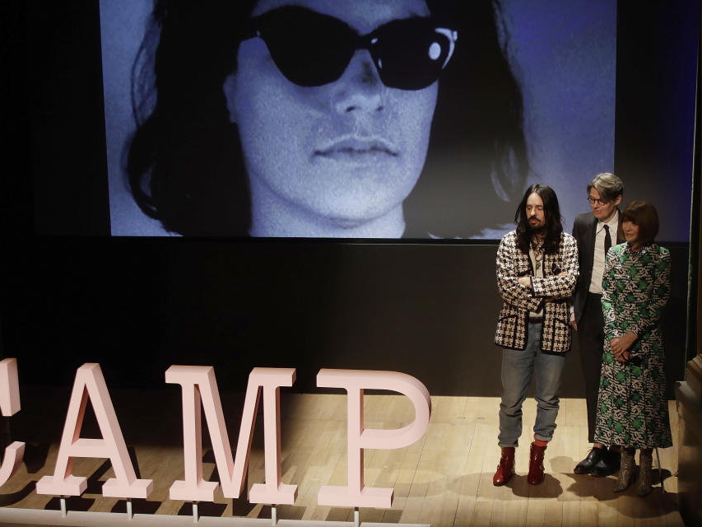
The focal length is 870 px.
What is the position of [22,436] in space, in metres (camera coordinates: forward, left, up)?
(5.30, 2.01, -1.06)

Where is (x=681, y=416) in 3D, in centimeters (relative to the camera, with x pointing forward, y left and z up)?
(414, -156, -72)

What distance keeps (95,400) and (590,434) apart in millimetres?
2535

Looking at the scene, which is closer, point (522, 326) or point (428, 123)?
point (522, 326)

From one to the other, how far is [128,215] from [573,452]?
3333mm

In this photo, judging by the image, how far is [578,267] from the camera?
425cm

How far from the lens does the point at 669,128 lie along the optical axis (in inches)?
215

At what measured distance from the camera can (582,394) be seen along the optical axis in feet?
19.0

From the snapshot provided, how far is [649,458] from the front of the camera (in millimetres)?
4220

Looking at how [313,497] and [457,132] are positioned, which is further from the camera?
[457,132]

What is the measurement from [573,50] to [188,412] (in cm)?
341

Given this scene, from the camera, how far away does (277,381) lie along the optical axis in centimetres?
360

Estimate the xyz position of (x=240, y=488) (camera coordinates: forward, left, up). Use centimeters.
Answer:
(370, 47, -96)

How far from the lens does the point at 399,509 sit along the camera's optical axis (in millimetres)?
4231

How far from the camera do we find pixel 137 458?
4.89m

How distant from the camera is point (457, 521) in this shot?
13.4 feet

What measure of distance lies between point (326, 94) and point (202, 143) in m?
0.92

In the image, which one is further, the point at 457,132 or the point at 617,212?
the point at 457,132

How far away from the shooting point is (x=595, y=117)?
5.54m

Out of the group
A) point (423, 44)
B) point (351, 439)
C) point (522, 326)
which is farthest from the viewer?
point (423, 44)

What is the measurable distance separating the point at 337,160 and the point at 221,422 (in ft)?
8.33

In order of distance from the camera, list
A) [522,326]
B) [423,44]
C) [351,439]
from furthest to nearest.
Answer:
[423,44], [522,326], [351,439]

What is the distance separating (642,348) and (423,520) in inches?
51.5
